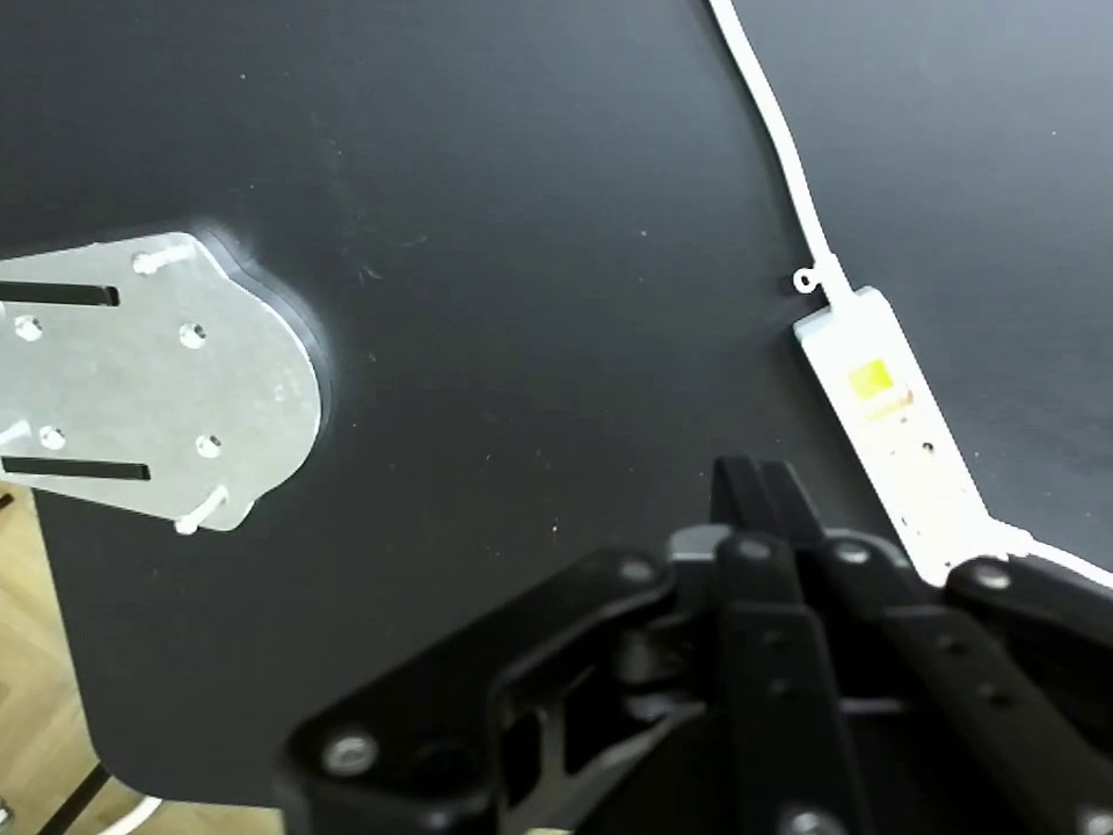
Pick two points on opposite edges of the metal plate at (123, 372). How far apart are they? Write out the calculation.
True size ≈ 16.8 cm
Edge pixels: (74, 248), (109, 505)
Size in pixels = √((109 − 74)² + (505 − 248)²) = 259 px
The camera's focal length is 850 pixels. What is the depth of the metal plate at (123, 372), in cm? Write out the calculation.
Depth = focal length × true size / size in pixels = 850 × 16.8 / 259 = 55.1 cm
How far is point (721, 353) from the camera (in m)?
0.503
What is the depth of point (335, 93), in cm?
46.5
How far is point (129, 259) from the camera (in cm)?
49.0
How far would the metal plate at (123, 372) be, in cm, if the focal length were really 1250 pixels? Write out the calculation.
Depth = focal length × true size / size in pixels = 1250 × 16.8 / 259 = 81.1 cm
